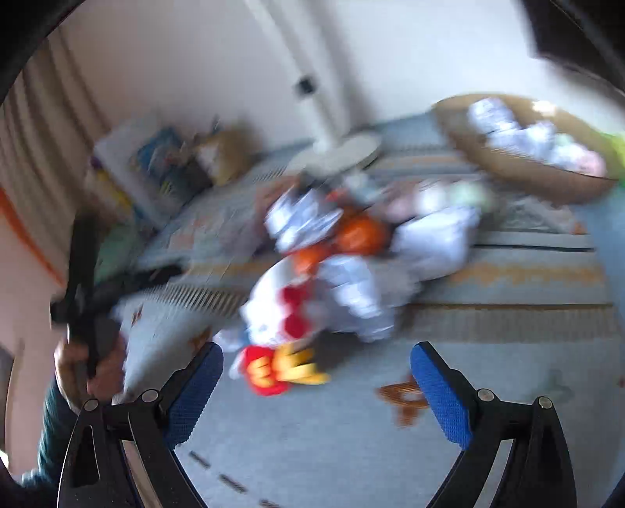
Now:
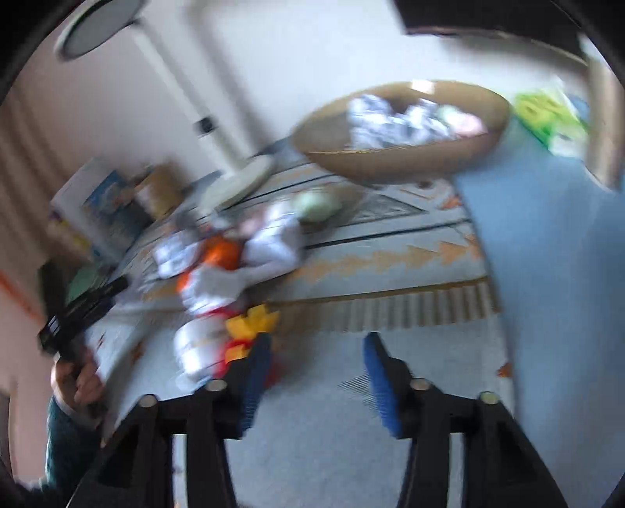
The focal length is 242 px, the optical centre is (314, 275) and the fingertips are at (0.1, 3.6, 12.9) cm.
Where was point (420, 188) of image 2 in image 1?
[552, 208]
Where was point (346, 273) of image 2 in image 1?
[515, 281]
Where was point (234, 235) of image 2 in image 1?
[380, 215]
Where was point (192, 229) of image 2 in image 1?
[321, 196]
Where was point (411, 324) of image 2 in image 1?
[567, 339]
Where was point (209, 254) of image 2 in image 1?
[346, 232]
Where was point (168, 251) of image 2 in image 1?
[290, 217]
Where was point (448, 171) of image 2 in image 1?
[571, 198]
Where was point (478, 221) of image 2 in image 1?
[600, 252]
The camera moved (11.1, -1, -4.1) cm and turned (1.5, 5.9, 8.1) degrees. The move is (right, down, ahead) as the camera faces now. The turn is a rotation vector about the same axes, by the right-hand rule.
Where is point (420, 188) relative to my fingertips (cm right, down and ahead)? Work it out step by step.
Same point in image 1: (552, 208)
Lens distortion: too large to triangulate
Depth ≈ 21.9 cm
Right of the camera ≈ 10.8 cm
Down from the camera ≈ -8.9 cm
Offset = (right, down, depth) - fingertips = (10.8, -8.9, 21.9) - (0.1, 3.6, 12.9) = (10.7, -12.5, 9.0) cm
Would the fingertips close on that exact spot? no
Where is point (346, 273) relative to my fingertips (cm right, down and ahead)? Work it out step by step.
Same point in image 1: (515, 281)
Lens distortion: too large to triangulate
Depth ≈ 19.4 cm
Right of the camera = (x - centre x) × depth / focal length = (346 - 314) × 19.4 / 242 = 2.6 cm
Down from the camera = (y - centre y) × depth / focal length = (273 - 275) × 19.4 / 242 = -0.2 cm
Offset = (right, down, depth) - fingertips = (2.6, -0.2, 19.4) - (0.1, 3.6, 12.9) = (2.5, -3.8, 6.5) cm
Would the fingertips close on that exact spot? no
